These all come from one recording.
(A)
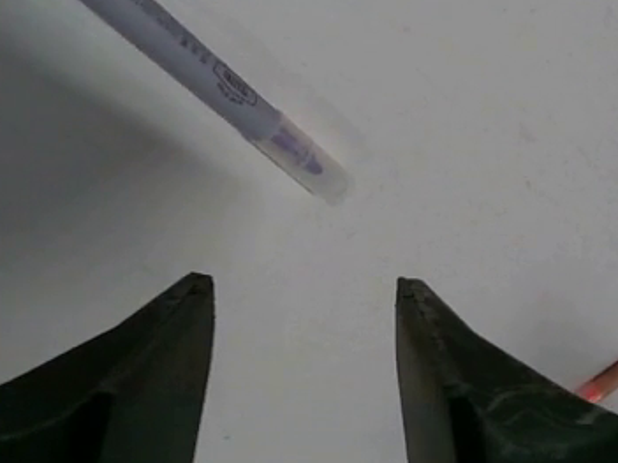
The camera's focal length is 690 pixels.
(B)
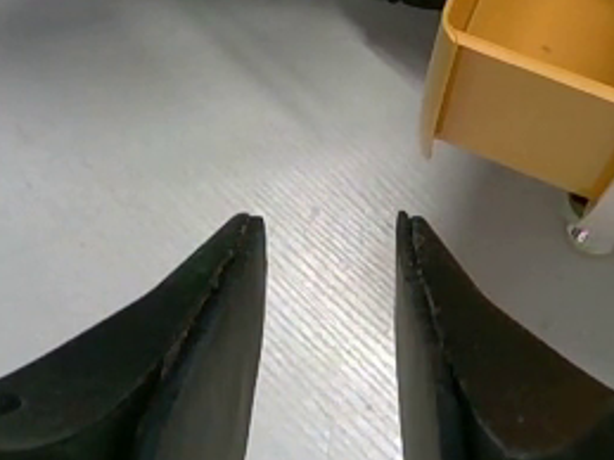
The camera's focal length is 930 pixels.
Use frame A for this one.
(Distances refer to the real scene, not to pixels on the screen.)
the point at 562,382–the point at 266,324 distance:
214 millimeters
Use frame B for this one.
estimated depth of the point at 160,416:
79 millimeters
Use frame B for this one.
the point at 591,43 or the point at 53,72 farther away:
The point at 53,72
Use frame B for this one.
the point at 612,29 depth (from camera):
307 millimeters
